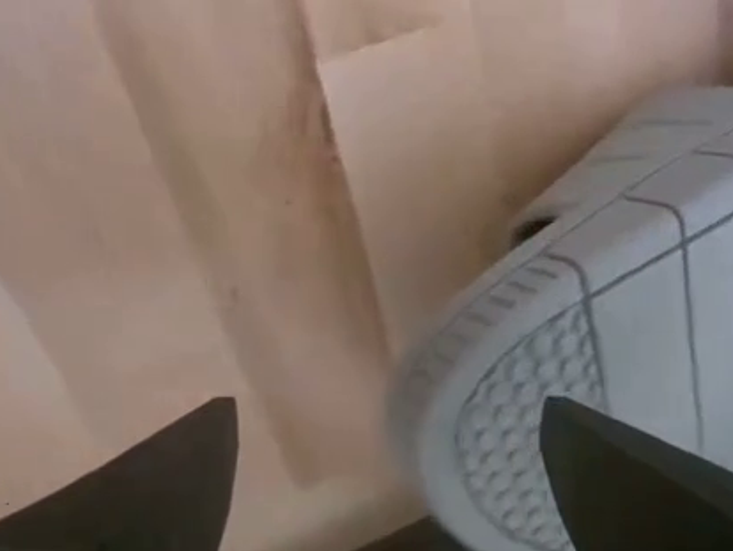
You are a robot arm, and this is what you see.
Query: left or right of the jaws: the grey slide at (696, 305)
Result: Right, no doubt.
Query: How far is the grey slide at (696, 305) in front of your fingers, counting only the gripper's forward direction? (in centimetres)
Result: Approximately 3.0 centimetres.
